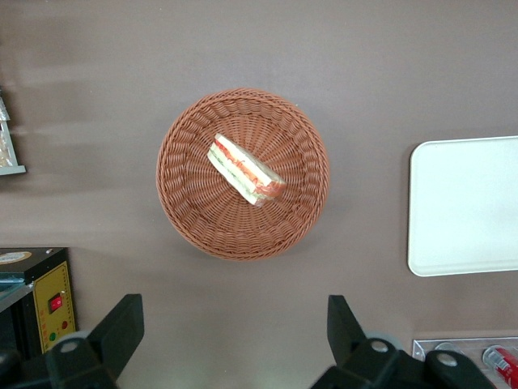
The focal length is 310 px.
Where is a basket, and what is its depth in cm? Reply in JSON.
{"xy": [190, 203], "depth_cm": 58.2}
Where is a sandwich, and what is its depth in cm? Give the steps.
Position in the image: (244, 170)
Edge pixels: (232, 185), (253, 157)
Apparent span = sqrt((253 - 232)^2 + (185 - 157)^2) = 35 px
Real span ≈ 5.4 cm
Depth = focal length * real span / apparent span = 310 * 5.4 / 35 = 47.8 cm
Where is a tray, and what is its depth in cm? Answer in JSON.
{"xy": [465, 207], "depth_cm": 60.4}
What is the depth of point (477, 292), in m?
0.640
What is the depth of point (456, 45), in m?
0.553
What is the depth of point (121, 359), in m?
0.126
